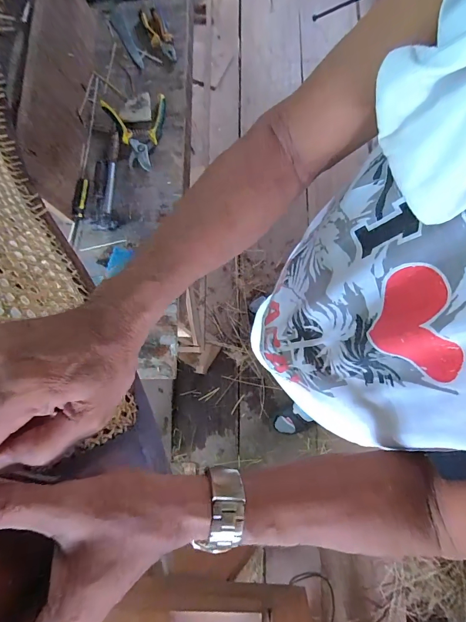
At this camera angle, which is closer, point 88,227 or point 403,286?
point 403,286

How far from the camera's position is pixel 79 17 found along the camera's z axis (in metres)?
0.76

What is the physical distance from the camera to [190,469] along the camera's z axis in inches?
49.19

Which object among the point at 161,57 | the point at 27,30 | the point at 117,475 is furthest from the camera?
the point at 161,57

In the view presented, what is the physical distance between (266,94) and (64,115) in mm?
1190

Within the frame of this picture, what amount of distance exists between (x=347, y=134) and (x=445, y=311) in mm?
163

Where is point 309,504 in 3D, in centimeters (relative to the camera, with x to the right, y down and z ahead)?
(5.9, 15.0, 25.3)

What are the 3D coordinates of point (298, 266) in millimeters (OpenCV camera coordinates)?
(73, -50, 371)

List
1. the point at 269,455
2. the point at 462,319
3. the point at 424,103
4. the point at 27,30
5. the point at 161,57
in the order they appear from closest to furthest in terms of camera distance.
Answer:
the point at 424,103, the point at 462,319, the point at 27,30, the point at 161,57, the point at 269,455

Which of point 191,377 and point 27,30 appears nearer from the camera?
point 27,30

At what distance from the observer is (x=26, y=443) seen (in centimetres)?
20.6

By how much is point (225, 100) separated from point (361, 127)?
4.906 ft

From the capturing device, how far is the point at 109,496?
20.8 centimetres

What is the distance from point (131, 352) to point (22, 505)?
107 millimetres

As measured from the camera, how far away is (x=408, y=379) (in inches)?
10.04

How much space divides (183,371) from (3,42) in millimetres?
1041

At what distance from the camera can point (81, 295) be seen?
421 millimetres

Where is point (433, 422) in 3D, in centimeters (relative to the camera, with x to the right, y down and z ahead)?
(14.7, 8.2, 23.7)

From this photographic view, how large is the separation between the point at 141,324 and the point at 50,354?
62mm

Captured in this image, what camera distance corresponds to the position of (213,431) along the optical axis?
129.2cm

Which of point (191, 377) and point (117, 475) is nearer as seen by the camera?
point (117, 475)

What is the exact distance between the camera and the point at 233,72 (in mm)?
1522

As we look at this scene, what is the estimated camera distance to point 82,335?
224mm
